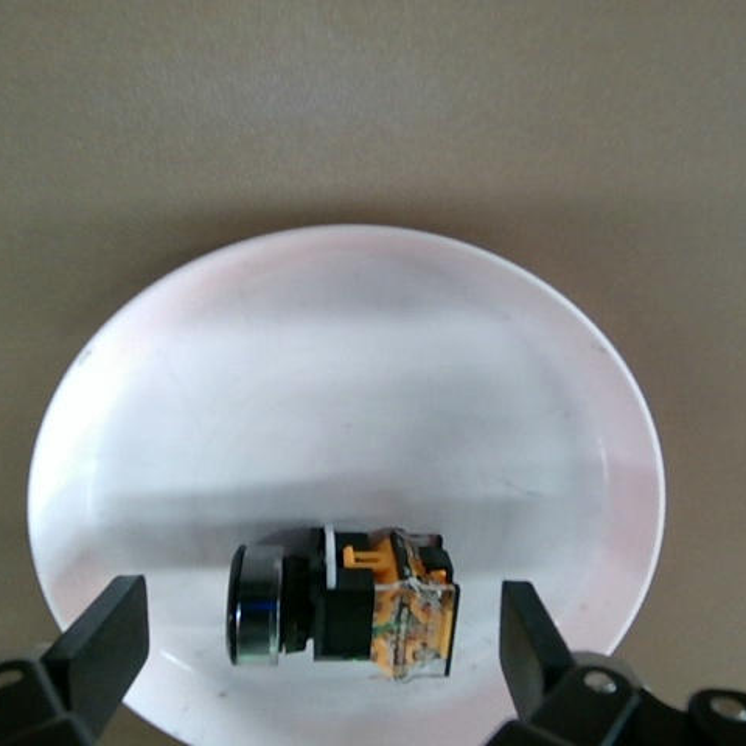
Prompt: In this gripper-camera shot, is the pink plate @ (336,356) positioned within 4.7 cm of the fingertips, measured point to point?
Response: no

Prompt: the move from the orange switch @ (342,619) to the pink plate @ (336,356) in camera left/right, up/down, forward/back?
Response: 0.2 cm to the left, 7.4 cm up and 0.6 cm forward

